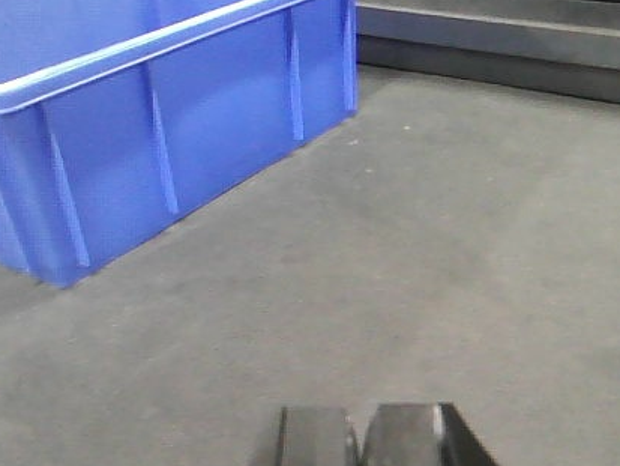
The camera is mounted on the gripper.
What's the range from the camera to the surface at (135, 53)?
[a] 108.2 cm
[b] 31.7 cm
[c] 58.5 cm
c
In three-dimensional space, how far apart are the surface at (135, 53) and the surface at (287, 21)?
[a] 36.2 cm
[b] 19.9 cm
b
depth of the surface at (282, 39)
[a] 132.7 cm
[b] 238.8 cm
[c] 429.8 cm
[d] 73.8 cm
d
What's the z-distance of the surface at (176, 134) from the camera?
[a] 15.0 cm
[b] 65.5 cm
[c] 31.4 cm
b
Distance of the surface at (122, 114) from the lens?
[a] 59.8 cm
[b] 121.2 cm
a
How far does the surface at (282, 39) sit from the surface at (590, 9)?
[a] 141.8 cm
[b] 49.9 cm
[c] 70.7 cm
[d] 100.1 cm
b
